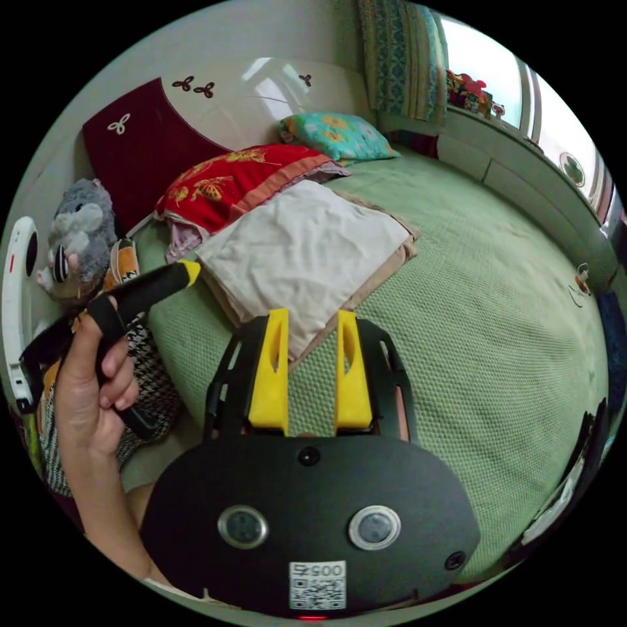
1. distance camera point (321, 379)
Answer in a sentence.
I'd estimate 0.239 meters.
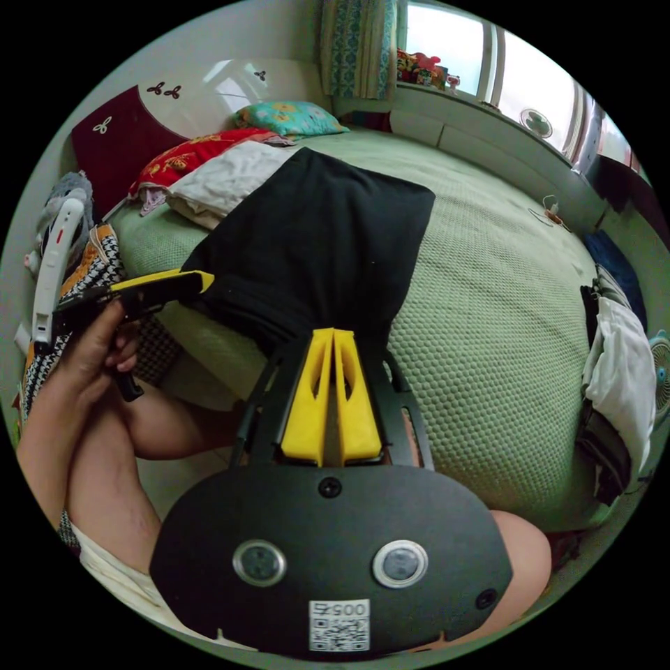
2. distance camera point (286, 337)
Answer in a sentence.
I'd estimate 0.196 meters.
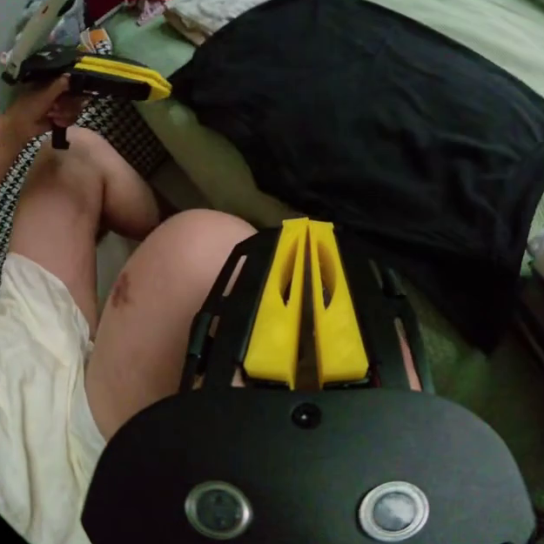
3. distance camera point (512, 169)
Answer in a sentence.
I'd estimate 0.179 meters.
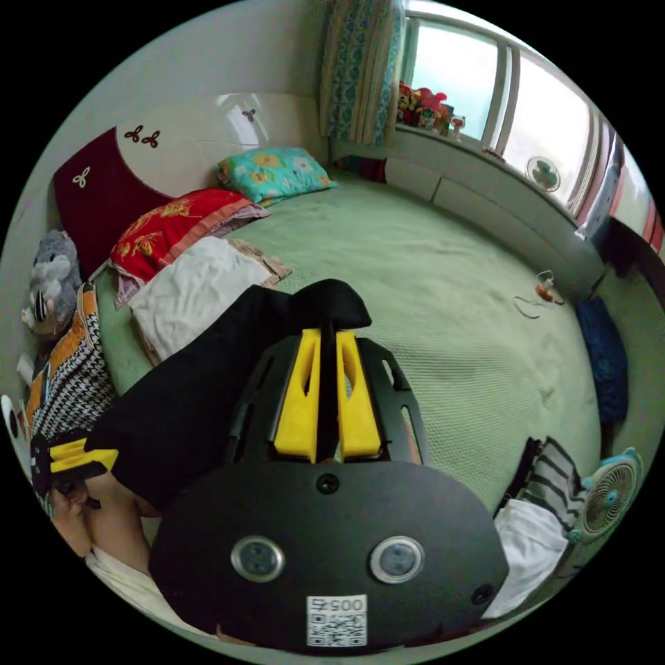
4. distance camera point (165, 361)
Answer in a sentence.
I'd estimate 0.312 meters.
